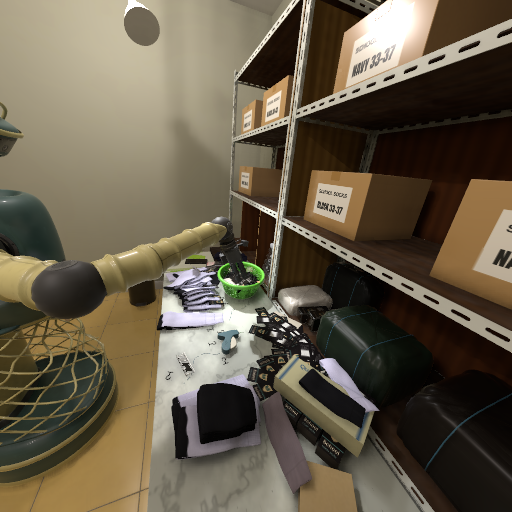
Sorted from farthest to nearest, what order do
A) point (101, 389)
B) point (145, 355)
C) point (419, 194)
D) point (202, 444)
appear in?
point (145, 355) → point (101, 389) → point (419, 194) → point (202, 444)

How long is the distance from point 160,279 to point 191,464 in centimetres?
216.1

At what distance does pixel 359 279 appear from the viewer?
36.71 inches

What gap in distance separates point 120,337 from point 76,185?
1.352 meters

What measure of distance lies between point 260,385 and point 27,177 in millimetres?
2368

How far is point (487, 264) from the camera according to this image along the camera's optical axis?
14.91 inches

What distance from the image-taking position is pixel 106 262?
45.1 centimetres

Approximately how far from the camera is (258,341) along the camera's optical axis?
82.1cm

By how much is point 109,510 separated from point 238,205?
225.0 centimetres

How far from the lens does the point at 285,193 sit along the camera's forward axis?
2.913 feet

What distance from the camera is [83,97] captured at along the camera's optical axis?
5.397 ft

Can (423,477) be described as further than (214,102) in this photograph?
No

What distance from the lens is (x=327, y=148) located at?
93.0 centimetres

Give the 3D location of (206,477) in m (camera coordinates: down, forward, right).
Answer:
(0.470, 0.450, -0.105)

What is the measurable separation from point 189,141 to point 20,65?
1.167m

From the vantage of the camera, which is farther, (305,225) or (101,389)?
(101,389)

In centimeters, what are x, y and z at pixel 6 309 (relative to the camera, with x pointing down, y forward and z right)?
(18.9, 75.0, -88.1)

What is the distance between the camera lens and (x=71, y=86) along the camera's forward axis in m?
1.601

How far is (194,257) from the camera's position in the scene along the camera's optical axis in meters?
1.492

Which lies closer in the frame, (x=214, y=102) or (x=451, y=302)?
(x=451, y=302)

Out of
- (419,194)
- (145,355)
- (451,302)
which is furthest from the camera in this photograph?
(145,355)

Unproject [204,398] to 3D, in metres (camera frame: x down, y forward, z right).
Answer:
(0.322, 0.479, -0.116)

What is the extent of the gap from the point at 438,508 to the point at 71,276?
863mm
